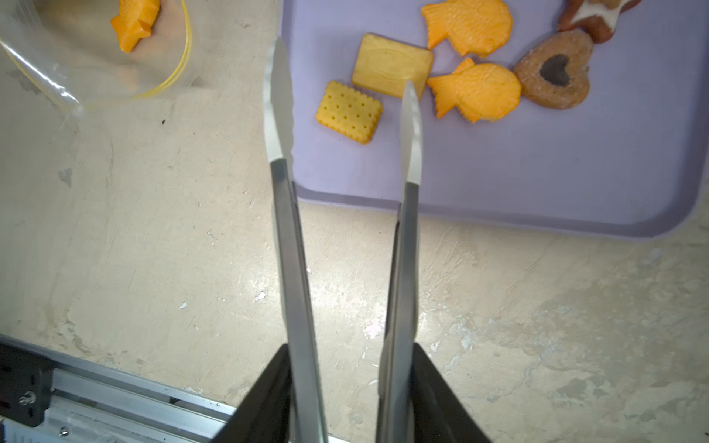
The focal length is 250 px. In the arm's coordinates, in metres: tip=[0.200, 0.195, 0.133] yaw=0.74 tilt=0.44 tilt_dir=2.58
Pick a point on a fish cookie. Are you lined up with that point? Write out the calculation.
Fish cookie: at (473, 23)
Where the gripper would land: (370, 275)
Error right in the picture ≈ 0.074 m
Error up in the picture ≈ 0.179 m
Picture right, in the arm's axes = (cos(yaw), sin(yaw)) = (cos(0.74), sin(0.74)) = (0.738, 0.674)
Picture up, in the arm's axes = (-sin(yaw), cos(yaw)) = (-0.674, 0.738)
Move = error right × picture right + error up × picture up = 0.074 × (0.738, 0.674) + 0.179 × (-0.674, 0.738) = (-0.066, 0.182) m
Goal = tip + move = (0.200, 0.195) + (-0.066, 0.182) = (0.134, 0.377) m
Distance to move = √((-0.066)² + 0.182²) = 0.194 m
Lined up (within 0.02 m)? 0.194 ≥ 0.02, so no
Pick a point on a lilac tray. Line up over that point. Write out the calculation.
Lilac tray: at (599, 168)
Where the gripper would land: (370, 275)
Error right in the picture ≈ 0.173 m
Error up in the picture ≈ 0.084 m
Picture right, in the arm's axes = (cos(yaw), sin(yaw)) = (cos(0.74), sin(0.74)) = (0.738, 0.674)
Picture up, in the arm's axes = (-sin(yaw), cos(yaw)) = (-0.674, 0.738)
Move = error right × picture right + error up × picture up = 0.173 × (0.738, 0.674) + 0.084 × (-0.674, 0.738) = (0.071, 0.179) m
Goal = tip + move = (0.200, 0.195) + (0.071, 0.179) = (0.271, 0.374) m
Distance to move = √(0.071² + 0.179²) = 0.193 m
Lined up before the move (within 0.02 m)? 0.193 ≥ 0.02, so no
